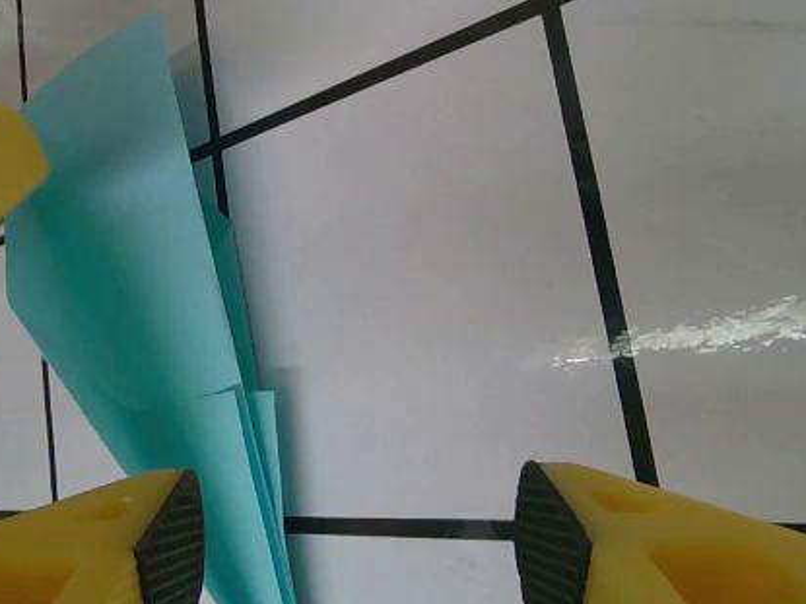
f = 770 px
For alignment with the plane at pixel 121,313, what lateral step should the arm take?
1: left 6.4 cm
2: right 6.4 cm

1

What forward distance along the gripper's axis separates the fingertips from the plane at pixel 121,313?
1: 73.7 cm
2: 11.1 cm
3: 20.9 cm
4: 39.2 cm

2

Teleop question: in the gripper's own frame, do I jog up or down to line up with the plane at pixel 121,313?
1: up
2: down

2

